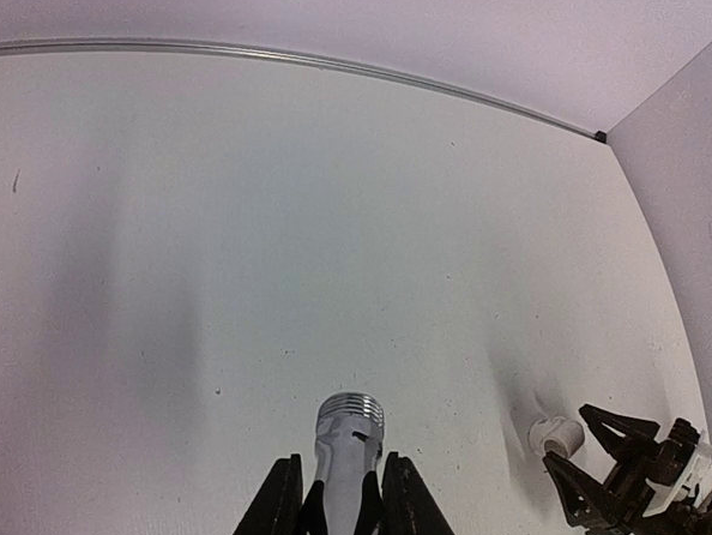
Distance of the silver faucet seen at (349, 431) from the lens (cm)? 9.9 cm
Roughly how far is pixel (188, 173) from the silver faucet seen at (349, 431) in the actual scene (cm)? 31.3 cm
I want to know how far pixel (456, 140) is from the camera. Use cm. 50.2 cm
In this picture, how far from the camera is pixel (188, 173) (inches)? 13.5 in
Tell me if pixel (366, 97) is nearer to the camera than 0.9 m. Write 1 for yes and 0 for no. 1
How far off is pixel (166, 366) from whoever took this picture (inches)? 10.7 in
